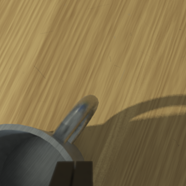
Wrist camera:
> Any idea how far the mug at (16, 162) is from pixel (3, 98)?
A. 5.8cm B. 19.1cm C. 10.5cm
A. 5.8cm
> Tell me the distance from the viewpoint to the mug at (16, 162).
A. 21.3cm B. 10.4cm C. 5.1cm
A. 21.3cm
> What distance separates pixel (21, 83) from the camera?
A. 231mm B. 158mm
A. 231mm
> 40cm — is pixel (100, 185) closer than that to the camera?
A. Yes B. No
A. Yes
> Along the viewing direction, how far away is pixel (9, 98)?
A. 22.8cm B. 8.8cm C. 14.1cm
A. 22.8cm
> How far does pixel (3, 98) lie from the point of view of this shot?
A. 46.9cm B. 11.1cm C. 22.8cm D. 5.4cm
C. 22.8cm
